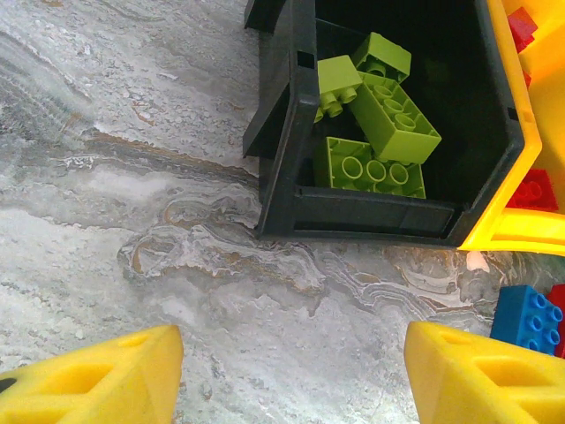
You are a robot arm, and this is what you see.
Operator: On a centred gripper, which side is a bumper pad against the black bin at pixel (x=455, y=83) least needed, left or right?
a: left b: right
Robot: a
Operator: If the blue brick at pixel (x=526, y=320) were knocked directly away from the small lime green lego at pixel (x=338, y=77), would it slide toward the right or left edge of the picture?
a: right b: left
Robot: a
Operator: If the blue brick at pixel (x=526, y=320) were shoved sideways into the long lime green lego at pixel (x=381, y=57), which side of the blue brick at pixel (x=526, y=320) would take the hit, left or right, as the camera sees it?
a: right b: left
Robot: b
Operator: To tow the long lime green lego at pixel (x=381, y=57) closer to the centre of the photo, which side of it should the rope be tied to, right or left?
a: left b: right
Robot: a
